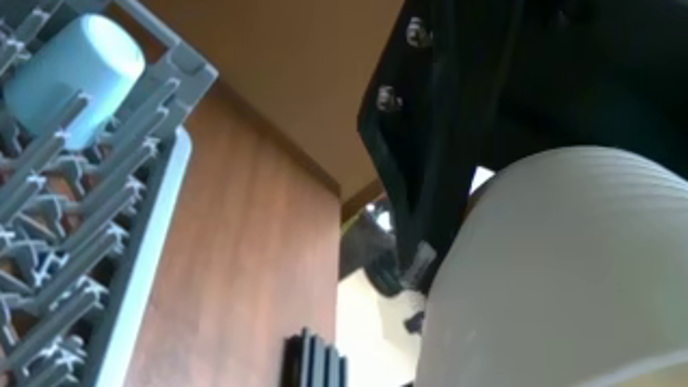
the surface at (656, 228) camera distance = 9cm.
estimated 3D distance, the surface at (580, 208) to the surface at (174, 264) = 54cm.
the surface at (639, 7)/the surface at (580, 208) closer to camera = The surface at (580, 208).
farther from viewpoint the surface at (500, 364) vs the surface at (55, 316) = The surface at (55, 316).
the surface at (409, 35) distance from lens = 17cm.
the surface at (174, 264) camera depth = 62cm.
